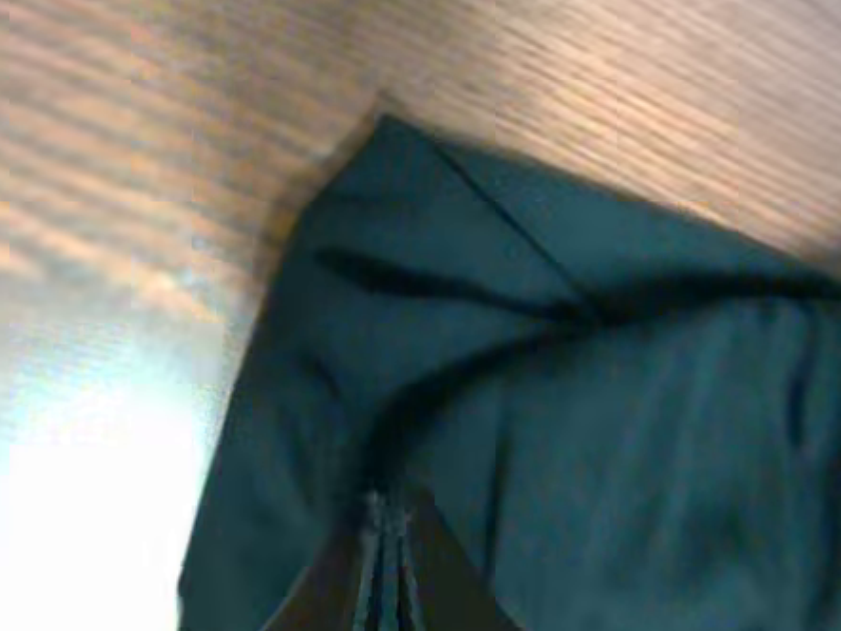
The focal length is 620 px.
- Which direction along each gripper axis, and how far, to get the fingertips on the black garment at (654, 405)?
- 4.4 in right / 3.0 in down / 5.3 in forward.
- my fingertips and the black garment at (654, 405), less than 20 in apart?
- Yes.
